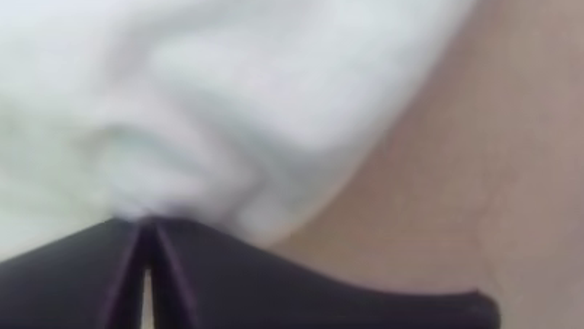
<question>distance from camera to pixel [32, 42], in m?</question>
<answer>Approx. 0.094m.</answer>
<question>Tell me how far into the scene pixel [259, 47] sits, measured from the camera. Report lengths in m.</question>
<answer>Approx. 0.097m.</answer>
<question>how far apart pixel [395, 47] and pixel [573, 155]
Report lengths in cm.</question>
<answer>Approx. 5.5cm.</answer>
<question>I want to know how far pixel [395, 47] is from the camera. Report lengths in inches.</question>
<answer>Approx. 3.8in.</answer>
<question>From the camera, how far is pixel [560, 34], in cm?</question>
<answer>Approx. 9.9cm.</answer>
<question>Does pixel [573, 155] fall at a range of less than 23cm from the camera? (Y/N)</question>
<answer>Y.</answer>
